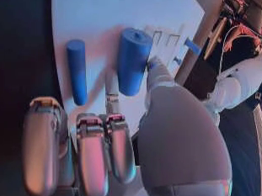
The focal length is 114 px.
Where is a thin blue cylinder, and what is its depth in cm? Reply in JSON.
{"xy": [77, 72], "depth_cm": 8.0}
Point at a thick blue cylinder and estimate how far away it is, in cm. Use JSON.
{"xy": [133, 60], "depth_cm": 11.3}
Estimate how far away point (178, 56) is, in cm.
28.8
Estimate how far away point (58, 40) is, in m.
0.068
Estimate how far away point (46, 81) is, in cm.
7.9
